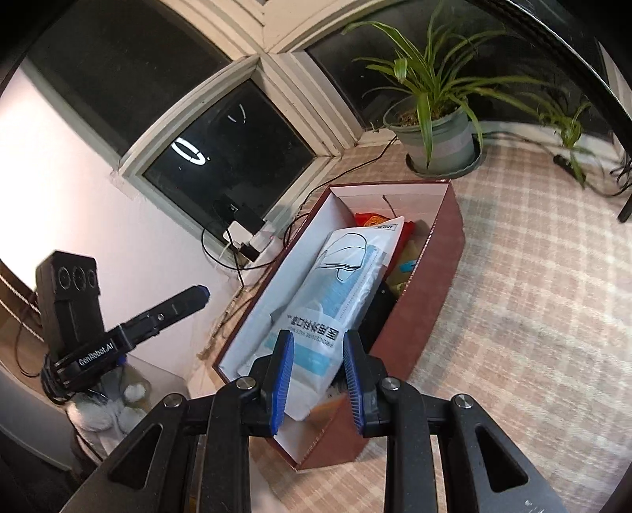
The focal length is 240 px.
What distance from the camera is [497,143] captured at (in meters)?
0.313

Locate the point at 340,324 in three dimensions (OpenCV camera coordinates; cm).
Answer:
(2.3, 4.9, 23.2)

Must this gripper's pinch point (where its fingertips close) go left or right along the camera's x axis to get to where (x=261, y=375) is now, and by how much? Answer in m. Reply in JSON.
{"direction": "left", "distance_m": 0.022}

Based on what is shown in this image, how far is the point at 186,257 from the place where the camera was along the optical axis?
442mm

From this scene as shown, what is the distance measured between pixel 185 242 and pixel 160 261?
0.063 meters

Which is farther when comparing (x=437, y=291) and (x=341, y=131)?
(x=341, y=131)

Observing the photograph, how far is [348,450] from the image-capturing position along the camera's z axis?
0.187 m

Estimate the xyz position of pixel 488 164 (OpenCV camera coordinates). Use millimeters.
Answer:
(293, -187, 308)

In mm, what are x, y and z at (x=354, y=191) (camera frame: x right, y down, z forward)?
(52, -115, 321)

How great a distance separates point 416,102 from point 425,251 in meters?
0.348

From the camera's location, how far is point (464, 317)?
231 mm

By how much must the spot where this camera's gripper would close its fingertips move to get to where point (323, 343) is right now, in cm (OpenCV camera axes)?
(0.6, 2.9, 9.8)

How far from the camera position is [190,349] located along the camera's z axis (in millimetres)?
486

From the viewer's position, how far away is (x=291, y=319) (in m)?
0.275

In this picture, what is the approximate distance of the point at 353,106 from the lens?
1.701 ft

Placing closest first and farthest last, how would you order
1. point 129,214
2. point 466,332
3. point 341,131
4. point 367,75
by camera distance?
point 466,332 → point 129,214 → point 367,75 → point 341,131

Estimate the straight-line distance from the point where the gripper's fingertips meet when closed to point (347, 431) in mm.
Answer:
106

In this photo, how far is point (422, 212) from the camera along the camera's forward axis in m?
0.282

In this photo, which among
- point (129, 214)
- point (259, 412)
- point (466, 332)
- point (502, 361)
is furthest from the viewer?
point (129, 214)

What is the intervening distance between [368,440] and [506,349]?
0.173 metres

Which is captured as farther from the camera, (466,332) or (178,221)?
(178,221)

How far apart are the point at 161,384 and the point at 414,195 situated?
0.627m

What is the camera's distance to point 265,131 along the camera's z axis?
1.739 feet

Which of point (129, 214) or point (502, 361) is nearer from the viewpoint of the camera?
point (502, 361)

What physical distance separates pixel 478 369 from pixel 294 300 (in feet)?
0.746

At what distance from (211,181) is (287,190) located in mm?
209

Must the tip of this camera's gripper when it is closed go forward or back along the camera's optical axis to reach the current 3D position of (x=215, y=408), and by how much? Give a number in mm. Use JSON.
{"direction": "back", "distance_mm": 64}
